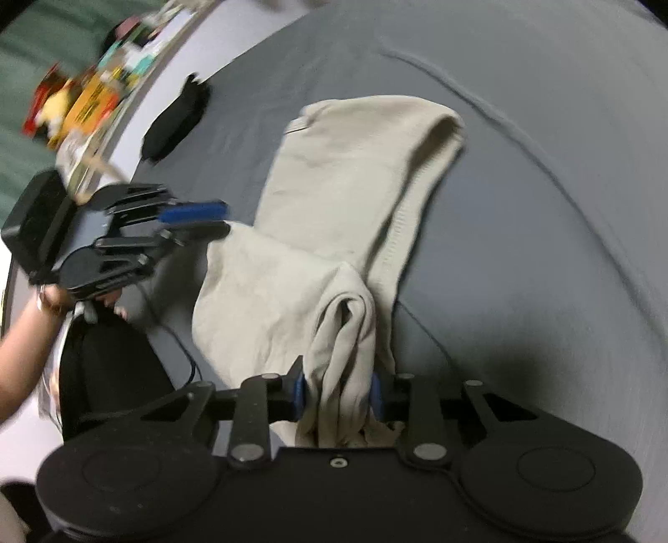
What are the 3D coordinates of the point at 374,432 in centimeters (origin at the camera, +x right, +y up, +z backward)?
(1.5, -6.1, -12.5)

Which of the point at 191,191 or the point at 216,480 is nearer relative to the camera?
the point at 216,480

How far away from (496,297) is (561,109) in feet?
0.43

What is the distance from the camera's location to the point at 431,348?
0.15 m

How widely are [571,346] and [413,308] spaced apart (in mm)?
86

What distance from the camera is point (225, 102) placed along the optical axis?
42.5cm

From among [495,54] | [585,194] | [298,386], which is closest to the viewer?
[298,386]

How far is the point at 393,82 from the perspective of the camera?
0.21 metres

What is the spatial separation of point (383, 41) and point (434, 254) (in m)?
0.25

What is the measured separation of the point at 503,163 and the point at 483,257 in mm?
60

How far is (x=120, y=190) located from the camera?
0.23 m

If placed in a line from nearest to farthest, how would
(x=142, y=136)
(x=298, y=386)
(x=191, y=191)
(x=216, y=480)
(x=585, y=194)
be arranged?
(x=216, y=480) < (x=298, y=386) < (x=585, y=194) < (x=191, y=191) < (x=142, y=136)

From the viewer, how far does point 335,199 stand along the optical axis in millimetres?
178

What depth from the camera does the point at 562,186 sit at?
0.415 ft

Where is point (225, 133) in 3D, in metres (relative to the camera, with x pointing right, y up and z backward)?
(-0.162, 0.222, -0.374)

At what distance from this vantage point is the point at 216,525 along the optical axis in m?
0.04

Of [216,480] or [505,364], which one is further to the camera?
[505,364]

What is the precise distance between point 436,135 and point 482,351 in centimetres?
13.3

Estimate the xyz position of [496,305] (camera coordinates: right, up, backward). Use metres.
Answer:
(0.076, -0.007, -0.137)

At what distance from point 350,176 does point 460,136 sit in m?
0.08

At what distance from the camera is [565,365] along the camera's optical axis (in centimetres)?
11.1

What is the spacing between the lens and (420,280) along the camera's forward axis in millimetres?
163
